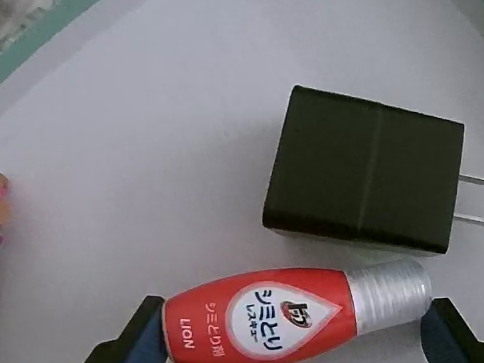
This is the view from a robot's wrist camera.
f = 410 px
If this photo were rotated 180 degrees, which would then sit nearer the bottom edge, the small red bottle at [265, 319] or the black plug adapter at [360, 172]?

the black plug adapter

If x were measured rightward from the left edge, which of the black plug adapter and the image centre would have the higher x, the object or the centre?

the object

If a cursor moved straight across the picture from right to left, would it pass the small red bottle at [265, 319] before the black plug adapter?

no

